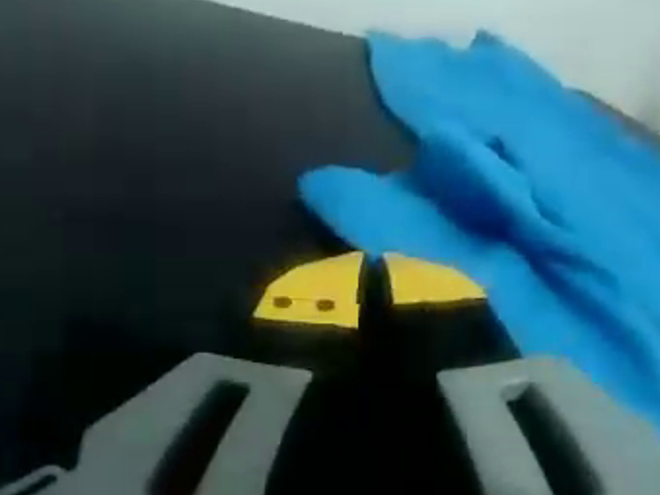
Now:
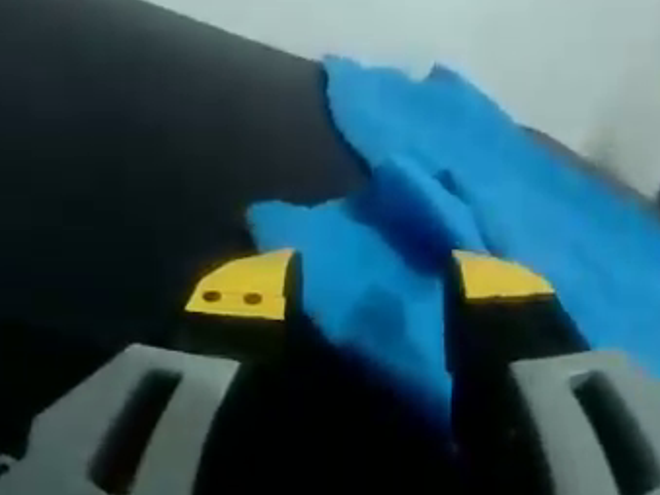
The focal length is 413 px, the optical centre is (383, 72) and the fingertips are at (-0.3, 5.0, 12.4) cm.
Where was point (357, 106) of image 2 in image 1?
[402, 79]
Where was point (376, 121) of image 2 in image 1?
[422, 93]
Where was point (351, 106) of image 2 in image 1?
[396, 79]
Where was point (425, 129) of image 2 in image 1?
[473, 98]
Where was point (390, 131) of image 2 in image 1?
[437, 102]
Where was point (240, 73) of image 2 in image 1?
[281, 54]
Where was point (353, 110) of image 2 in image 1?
[398, 83]
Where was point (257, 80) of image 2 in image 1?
[300, 60]
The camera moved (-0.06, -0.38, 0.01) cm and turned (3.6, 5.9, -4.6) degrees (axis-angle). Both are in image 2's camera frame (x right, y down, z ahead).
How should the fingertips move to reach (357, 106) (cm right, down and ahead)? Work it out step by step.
Match in image 1: (402, 79)
Lens distortion: small
Corrected for the turn = (402, 79) rotated by (-3.6, -5.9, 4.6) degrees = (358, 105)
Parallax in x = 358 − 357 = 1 px, too small to triangulate
Estimated depth ≈ 38.4 cm
Right of the camera = (x − centre x) × depth ÷ focal length = (357 − 383) × 38.4 ÷ 413 = -2.4 cm
Down from the camera = (y − centre y) × depth ÷ focal length = (106 − 72) × 38.4 ÷ 413 = 3.2 cm
From the fingertips = (right, down, depth) − fingertips = (-2.4, 3.2, 38.4) − (-0.3, 5.0, 12.4) = (-2.1, -1.8, 26.0) cm
Would closing now pinch that exact spot? no
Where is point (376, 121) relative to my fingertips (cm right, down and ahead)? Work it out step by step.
Match in image 1: (422, 93)
Lens distortion: small
Corrected for the turn = (422, 93) rotated by (-3.6, -5.9, 4.6) degrees = (377, 120)
Parallax in x = 377 − 376 = 1 px, too small to triangulate
Estimated depth ≈ 36.1 cm
Right of the camera = (x − centre x) × depth ÷ focal length = (376 − 383) × 36.1 ÷ 413 = -0.6 cm
Down from the camera = (y − centre y) × depth ÷ focal length = (121 − 72) × 36.1 ÷ 413 = 4.3 cm
From the fingertips = (right, down, depth) − fingertips = (-0.6, 4.3, 36.1) − (-0.3, 5.0, 12.4) = (-0.3, -0.7, 23.7) cm
Would closing now pinch that exact spot? no
